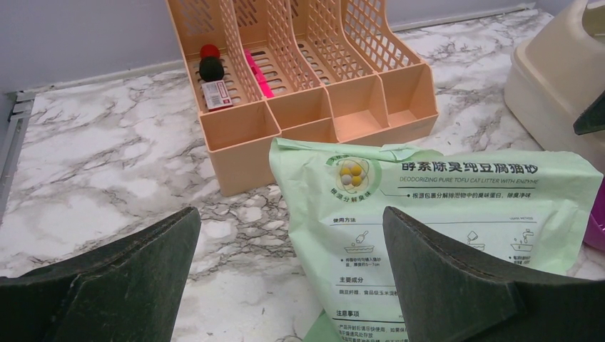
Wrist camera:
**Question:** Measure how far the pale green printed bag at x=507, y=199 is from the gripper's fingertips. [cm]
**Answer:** 22 cm

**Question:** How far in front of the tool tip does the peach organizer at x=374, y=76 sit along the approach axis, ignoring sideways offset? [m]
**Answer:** 0.29 m

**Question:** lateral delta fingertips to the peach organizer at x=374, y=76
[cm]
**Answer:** 11 cm right

